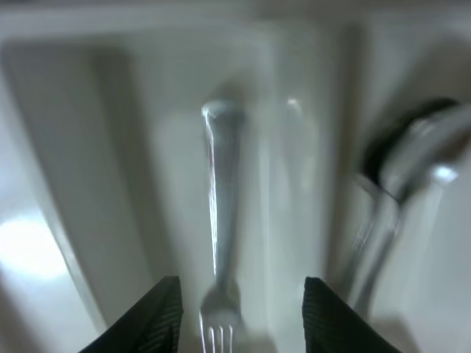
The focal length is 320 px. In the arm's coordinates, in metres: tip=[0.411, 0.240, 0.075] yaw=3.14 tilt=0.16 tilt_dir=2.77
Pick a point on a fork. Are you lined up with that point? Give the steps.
Fork: at (220, 196)
Where the gripper would land: (217, 172)
Error right in the image ≈ 0.002 m
Error up in the image ≈ -0.014 m
Image right, in the arm's axes = (cos(yaw), sin(yaw)) = (cos(3.14), sin(3.14)) = (-1.000, 0.002)
Image up, in the arm's axes = (-sin(yaw), cos(yaw)) = (-0.002, -1.000)
Move = error right × image right + error up × image up = 0.002 × (-1.000, 0.002) + (-0.014) × (-0.002, -1.000) = (-0.002, 0.014) m
New position = tip + move = (0.411, 0.240) + (-0.002, 0.014) = (0.409, 0.254) m
Distance to move = √((-0.002)² + 0.014²) = 0.014 m
Lined up (within 0.02 m)? 0.014 < 0.02, so yes
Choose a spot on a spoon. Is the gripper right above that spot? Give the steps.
Spoon: at (423, 147)
Where the gripper would land: (217, 172)
Error right in the image ≈ 0.108 m
Error up in the image ≈ 0.012 m
Image right, in the arm's axes = (cos(yaw), sin(yaw)) = (cos(3.14), sin(3.14)) = (-1.000, 0.002)
Image up, in the arm's axes = (-sin(yaw), cos(yaw)) = (-0.002, -1.000)
Move = error right × image right + error up × image up = 0.108 × (-1.000, 0.002) + 0.012 × (-0.002, -1.000) = (-0.108, -0.012) m
New position = tip + move = (0.411, 0.240) + (-0.108, -0.012) = (0.303, 0.228) m
Distance to move = √((-0.108)² + (-0.012)²) = 0.109 m
Lined up (within 0.02 m)? 0.109 ≥ 0.02, so no
